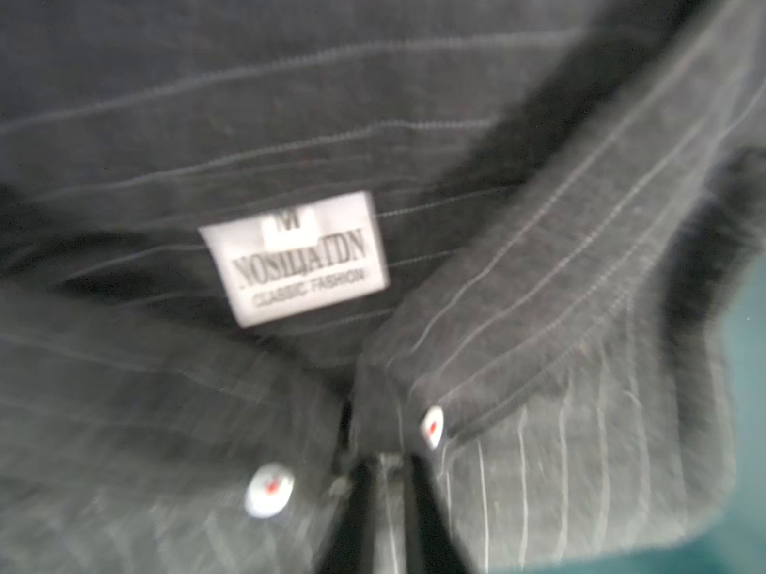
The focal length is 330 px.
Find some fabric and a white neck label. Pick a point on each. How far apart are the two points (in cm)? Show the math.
Fabric: at (92, 147), depth ≈ 6.5 cm
White neck label: at (299, 260), depth ≈ 8.2 cm
Difference across the image ≈ 4.2 cm
Depth difference = 8.2 - 6.5 = 1.7 cm
Distance = √(difference across the image² + depth difference²) = √(4.2² + 1.7²) = 4.5 cm
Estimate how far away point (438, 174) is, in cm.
7.7
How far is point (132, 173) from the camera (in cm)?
6.8
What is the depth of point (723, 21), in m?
0.068
